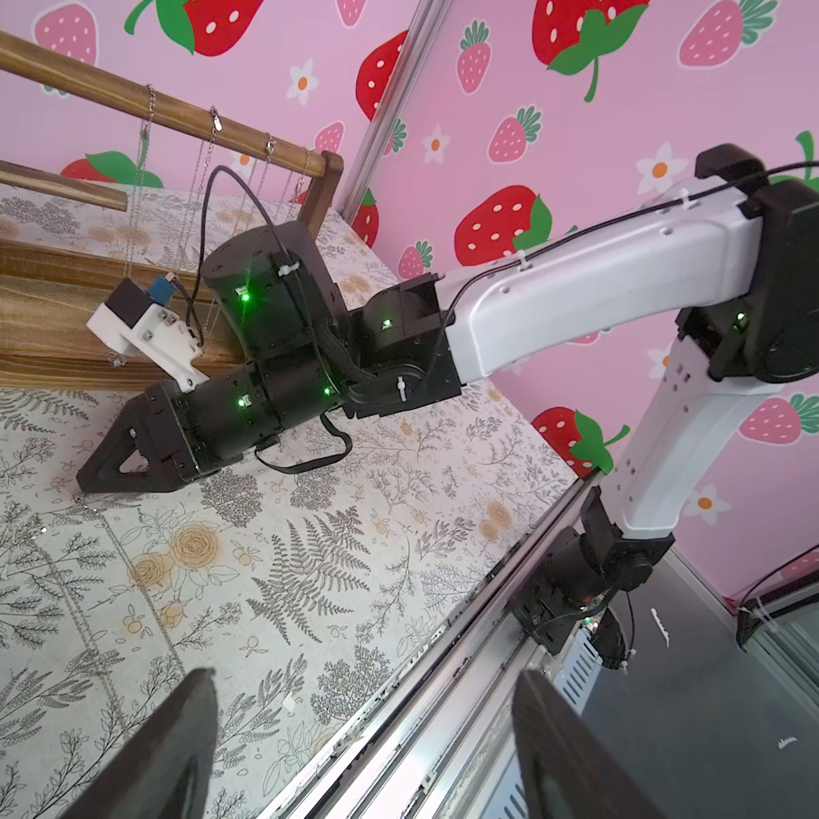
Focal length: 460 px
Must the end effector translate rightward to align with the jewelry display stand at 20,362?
No.

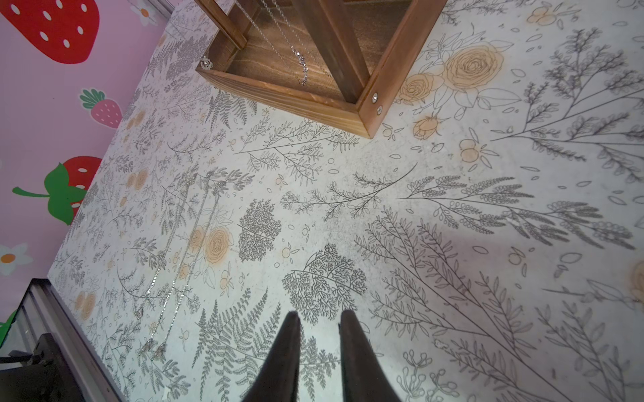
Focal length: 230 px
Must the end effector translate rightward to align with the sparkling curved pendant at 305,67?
No.

